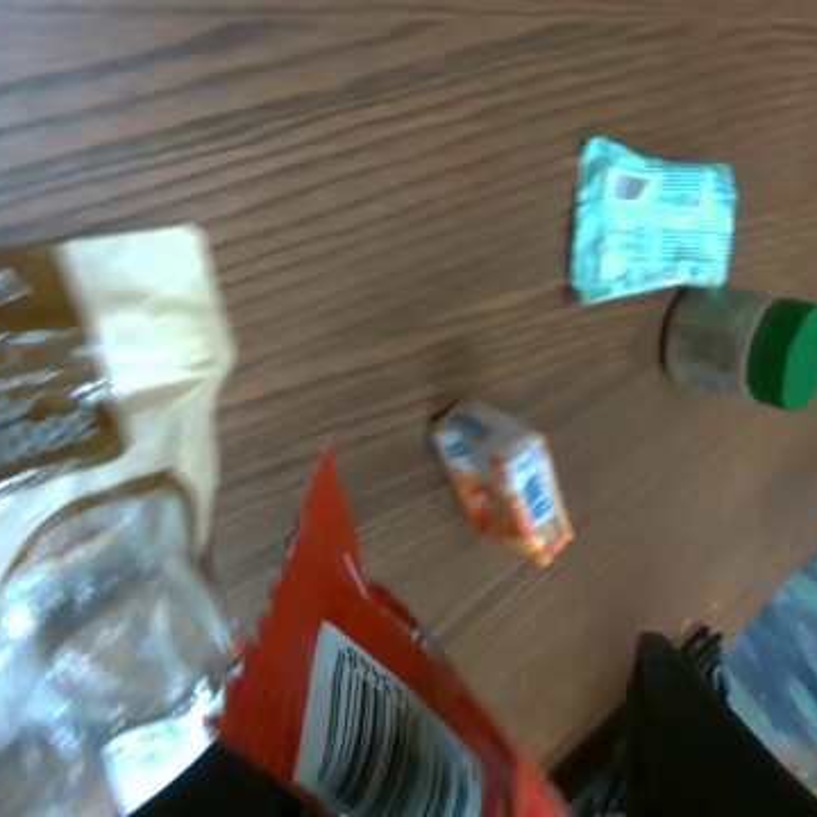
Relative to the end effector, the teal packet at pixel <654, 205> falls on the right.
